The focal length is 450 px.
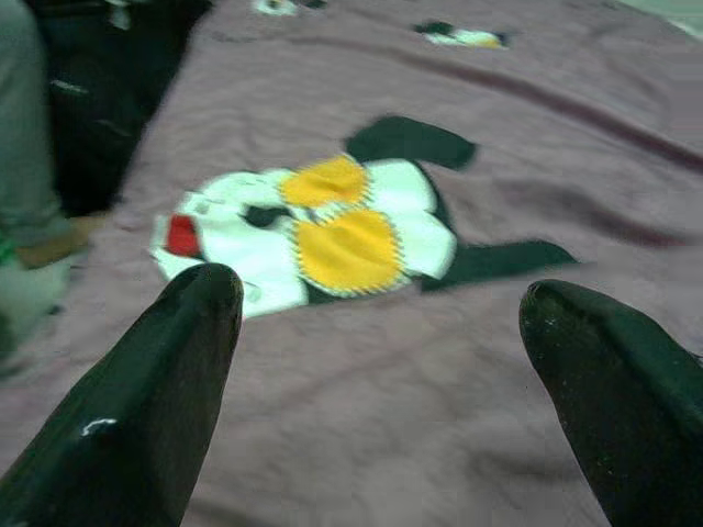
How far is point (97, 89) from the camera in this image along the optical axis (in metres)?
0.898

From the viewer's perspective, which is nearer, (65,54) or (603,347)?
(603,347)

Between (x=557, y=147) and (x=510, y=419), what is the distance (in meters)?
0.269

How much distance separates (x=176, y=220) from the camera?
11.74 inches

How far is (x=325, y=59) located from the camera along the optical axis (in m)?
0.509

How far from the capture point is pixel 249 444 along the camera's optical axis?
14.7 cm

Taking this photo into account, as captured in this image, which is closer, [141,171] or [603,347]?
[603,347]

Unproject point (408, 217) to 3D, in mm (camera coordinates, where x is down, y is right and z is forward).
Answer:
(-29, 33, 282)

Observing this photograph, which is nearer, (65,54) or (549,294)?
(549,294)

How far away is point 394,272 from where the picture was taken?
0.245m

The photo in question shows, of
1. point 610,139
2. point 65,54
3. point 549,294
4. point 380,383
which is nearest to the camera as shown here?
point 549,294

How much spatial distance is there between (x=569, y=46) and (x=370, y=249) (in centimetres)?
42.1

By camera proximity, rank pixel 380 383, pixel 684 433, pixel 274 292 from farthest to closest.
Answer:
pixel 274 292 > pixel 380 383 > pixel 684 433

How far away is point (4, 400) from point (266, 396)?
134 mm

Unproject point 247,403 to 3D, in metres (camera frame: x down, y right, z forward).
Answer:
(0.051, -0.039, 0.161)

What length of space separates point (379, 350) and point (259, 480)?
6.2 cm

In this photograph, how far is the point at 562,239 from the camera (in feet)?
0.853

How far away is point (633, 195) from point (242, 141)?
29.4 cm

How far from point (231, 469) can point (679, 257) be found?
245mm

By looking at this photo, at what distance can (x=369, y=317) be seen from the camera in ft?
0.641

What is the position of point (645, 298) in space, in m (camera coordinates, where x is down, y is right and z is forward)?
(0.017, 0.143, 0.219)

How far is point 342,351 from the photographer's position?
0.582ft

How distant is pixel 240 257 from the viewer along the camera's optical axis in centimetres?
26.1
